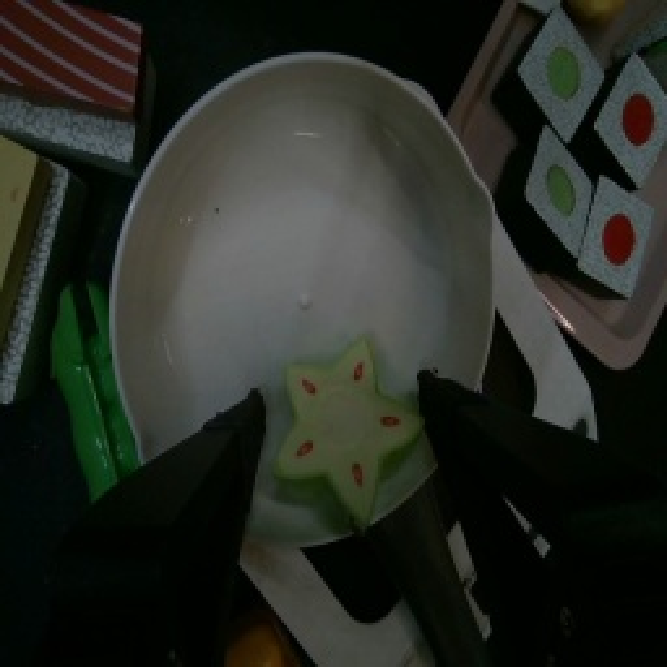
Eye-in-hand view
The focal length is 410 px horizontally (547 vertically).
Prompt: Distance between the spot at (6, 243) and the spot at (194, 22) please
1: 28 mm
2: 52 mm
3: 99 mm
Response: 3: 99 mm

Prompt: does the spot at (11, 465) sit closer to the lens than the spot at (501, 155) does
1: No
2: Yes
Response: 2: Yes

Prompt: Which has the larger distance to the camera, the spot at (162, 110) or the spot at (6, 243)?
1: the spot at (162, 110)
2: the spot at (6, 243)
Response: 1: the spot at (162, 110)

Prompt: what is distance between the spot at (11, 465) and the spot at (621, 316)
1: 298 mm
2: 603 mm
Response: 1: 298 mm

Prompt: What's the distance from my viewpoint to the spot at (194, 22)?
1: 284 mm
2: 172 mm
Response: 2: 172 mm

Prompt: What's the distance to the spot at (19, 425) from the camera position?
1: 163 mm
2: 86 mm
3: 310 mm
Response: 1: 163 mm

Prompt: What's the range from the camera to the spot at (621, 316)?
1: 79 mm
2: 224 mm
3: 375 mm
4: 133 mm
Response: 2: 224 mm

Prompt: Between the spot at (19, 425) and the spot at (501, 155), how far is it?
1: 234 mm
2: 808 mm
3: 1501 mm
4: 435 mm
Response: 1: 234 mm

